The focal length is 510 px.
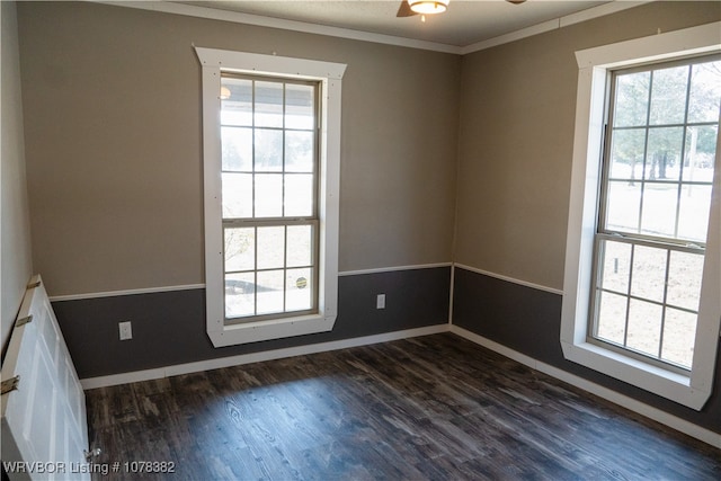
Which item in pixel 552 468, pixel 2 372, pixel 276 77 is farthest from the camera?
pixel 276 77

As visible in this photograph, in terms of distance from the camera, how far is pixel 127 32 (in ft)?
10.4

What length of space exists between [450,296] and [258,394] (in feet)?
6.72

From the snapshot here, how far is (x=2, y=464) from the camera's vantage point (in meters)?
1.48

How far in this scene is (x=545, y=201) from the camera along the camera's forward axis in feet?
12.0

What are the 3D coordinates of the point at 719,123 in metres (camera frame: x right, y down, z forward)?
(1.90, -0.62, 2.68)

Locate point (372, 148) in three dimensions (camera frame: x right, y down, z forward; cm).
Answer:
(10, -75, 408)

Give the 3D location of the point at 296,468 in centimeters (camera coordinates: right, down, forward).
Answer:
(-31, 112, 250)

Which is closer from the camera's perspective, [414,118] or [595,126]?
[595,126]

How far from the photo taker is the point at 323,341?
4.09 metres

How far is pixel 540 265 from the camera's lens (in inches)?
147

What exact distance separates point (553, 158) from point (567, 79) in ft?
1.75

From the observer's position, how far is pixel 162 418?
2.94m

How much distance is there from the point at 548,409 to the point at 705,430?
0.82m

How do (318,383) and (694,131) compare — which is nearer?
(694,131)

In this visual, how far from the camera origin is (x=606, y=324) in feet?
11.2

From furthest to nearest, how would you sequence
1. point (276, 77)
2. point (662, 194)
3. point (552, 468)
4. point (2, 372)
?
point (276, 77), point (662, 194), point (552, 468), point (2, 372)

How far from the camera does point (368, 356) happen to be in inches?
158

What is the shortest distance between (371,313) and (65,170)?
8.09ft

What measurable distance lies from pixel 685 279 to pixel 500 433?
1.39 metres

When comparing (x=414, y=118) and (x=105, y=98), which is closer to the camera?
(x=105, y=98)

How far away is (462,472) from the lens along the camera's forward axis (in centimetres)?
249

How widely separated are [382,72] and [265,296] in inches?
78.6
